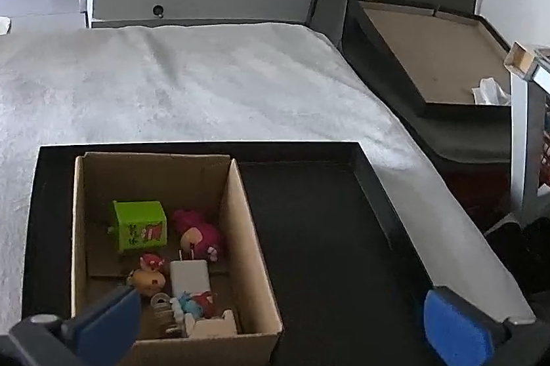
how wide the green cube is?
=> about 0.053 metres
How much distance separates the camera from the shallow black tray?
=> about 0.541 metres
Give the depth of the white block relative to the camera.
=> about 0.446 metres
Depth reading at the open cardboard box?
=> about 0.408 metres
